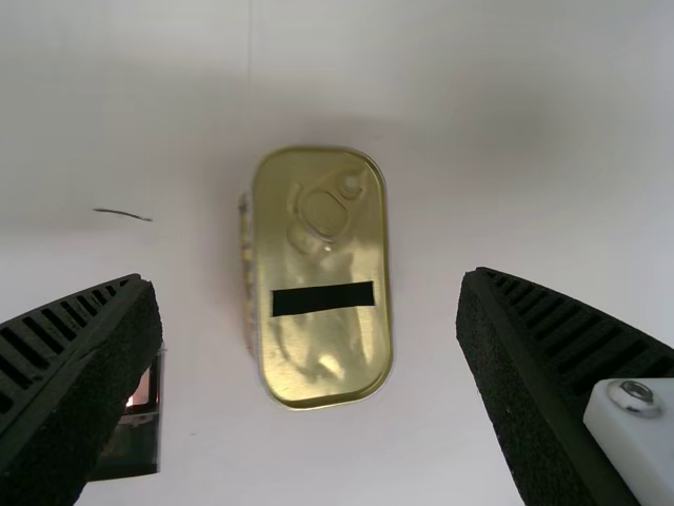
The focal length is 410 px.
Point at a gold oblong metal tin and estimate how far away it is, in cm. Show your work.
Position in the image: (317, 231)
Edge pixels: (312, 147), (324, 405)
Size in pixels = √((324 − 312)² + (405 − 147)²) = 258 px
Actual size ≈ 10.1 cm
Distance = focal length × actual size / size in pixels = 410 × 10.1 / 258 = 16.1 cm
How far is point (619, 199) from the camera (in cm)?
27.0
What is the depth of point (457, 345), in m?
0.229
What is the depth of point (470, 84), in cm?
23.2
